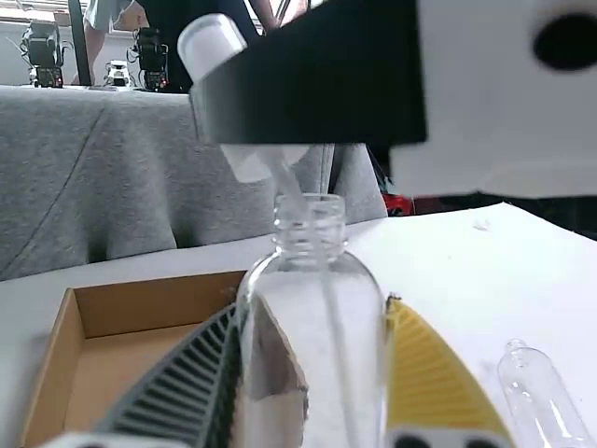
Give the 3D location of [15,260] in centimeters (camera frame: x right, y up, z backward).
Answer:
(-27.7, -3.5, -41.1)

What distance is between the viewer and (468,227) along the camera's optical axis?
0.620 meters

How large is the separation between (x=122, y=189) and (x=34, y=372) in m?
0.180

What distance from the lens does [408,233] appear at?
587 millimetres

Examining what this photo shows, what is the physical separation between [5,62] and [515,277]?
1.752 metres

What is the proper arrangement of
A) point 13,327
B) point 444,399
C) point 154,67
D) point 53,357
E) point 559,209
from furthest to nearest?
1. point 559,209
2. point 154,67
3. point 13,327
4. point 53,357
5. point 444,399

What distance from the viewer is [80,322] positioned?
1.115ft

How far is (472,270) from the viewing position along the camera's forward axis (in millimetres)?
498

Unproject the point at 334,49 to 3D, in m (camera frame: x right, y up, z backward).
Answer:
(0.006, 0.028, -0.068)

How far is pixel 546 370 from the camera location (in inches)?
13.58

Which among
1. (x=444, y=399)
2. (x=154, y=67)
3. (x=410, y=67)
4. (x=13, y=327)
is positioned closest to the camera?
(x=410, y=67)

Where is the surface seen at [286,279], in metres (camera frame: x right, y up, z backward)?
(-0.003, -0.014, -0.108)

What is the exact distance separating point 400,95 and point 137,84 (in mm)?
1076

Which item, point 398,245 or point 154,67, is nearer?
point 398,245

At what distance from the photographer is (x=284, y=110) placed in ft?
0.256

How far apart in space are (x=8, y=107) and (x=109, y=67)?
890 mm

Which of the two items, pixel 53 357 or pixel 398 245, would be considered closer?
pixel 53 357

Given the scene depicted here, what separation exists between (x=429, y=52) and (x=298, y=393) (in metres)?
0.082

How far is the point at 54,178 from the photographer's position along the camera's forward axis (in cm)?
39.4

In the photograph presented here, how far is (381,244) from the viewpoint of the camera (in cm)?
55.1

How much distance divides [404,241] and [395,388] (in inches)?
19.26

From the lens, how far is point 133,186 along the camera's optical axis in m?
0.423

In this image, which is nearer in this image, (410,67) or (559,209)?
(410,67)
